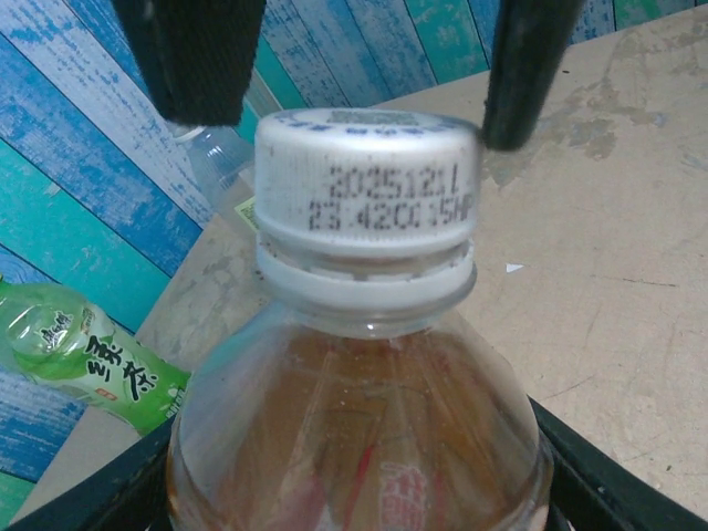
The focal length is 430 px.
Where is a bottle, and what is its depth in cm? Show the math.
Position in the image: (60, 340)
Opposite edges: (65, 390), (103, 312)
Size in pixels = √((103 − 65)² + (390 − 312)²) = 87 px
Physical size ≈ 6.1 cm
Depth = focal length × physical size ÷ size in pixels = 430 × 6.1 ÷ 87 = 30.1 cm
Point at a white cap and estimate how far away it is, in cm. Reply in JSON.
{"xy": [357, 183], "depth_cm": 4.5}
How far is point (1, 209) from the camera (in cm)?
47.0
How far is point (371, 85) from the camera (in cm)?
71.9
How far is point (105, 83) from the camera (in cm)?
57.7
